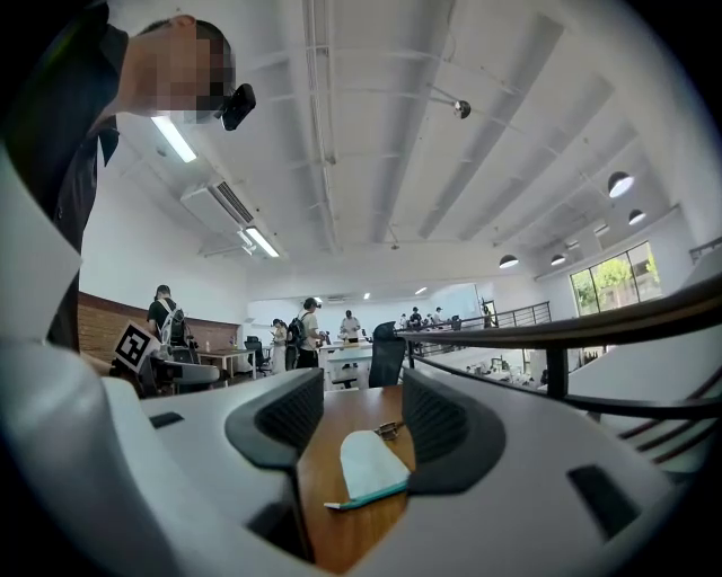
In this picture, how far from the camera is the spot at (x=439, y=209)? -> That's 378.4 centimeters.
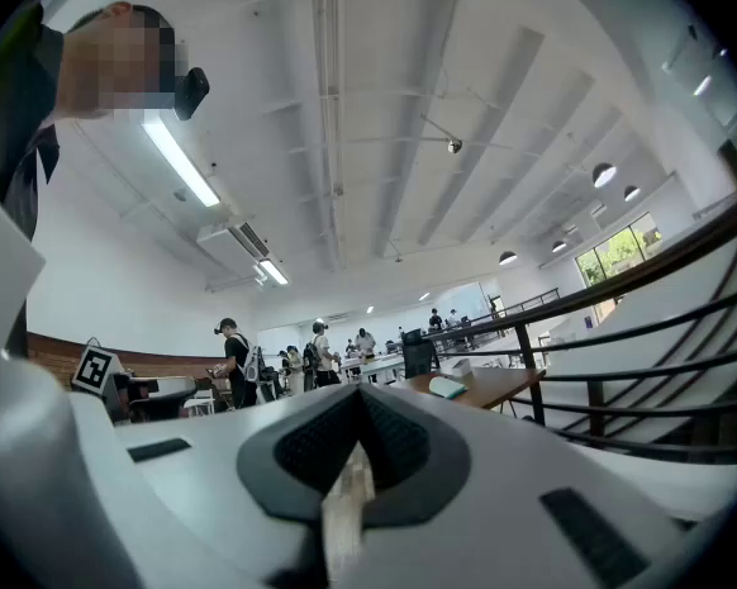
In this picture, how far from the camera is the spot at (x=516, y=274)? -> That's 564.5 centimeters.
